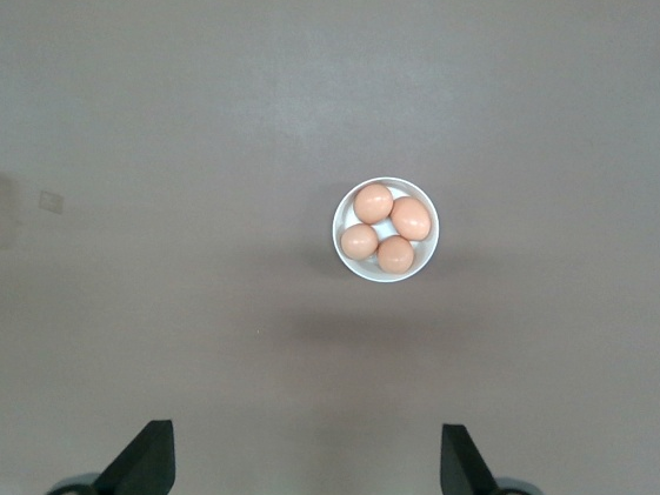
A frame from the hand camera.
[INFO] required vertical end effector shift to the orange-brown egg located at 394,251, wrist frame: Up by 4 cm
[INFO] the bowl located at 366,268 separation from fingertips: 38 cm
[INFO] the orange-brown egg located at 394,251 left/right of gripper: Right
